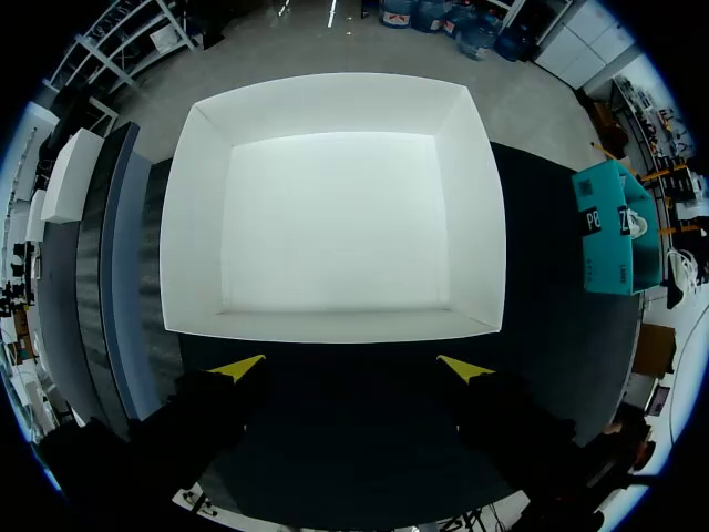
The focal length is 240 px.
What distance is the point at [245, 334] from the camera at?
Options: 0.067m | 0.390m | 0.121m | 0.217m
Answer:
0.217m
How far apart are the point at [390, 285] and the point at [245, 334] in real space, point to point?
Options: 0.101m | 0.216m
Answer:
0.216m
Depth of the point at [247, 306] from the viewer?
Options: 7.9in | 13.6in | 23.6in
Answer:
13.6in
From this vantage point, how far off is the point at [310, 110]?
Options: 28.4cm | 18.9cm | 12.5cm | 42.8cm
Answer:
28.4cm
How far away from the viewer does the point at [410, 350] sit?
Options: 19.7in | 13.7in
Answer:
13.7in
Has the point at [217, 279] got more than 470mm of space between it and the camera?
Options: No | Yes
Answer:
No
